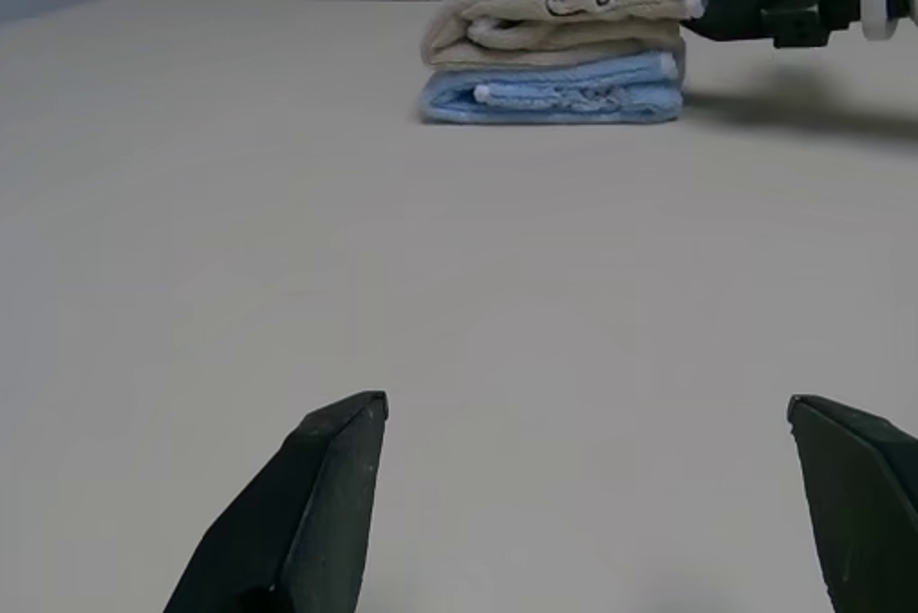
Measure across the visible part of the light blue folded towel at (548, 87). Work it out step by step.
Actual size: about 17.9 cm
Endpoints: (423, 87), (680, 87)
Size in pixels = 680 - 423 = 257 px
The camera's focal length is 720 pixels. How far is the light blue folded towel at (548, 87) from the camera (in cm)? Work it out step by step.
Depth = focal length * actual size / size in pixels = 720 * 17.9 / 257 = 50.1 cm
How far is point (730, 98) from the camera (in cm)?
54.5
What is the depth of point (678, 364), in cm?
28.3
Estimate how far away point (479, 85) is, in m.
0.488
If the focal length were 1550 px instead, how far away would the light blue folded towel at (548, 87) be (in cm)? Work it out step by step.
Depth = focal length * actual size / size in pixels = 1550 * 17.9 / 257 = 108.0 cm
